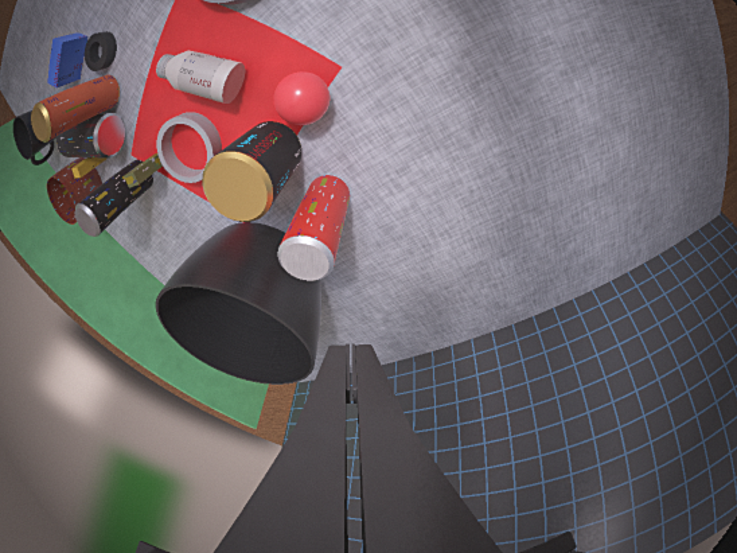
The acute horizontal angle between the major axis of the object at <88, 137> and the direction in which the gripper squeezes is 10°.
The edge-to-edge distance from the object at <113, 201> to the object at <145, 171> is 0.020 metres.
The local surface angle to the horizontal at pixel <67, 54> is 89°.
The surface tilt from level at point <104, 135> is 89°.
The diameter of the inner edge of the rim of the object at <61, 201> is 0.098 metres.
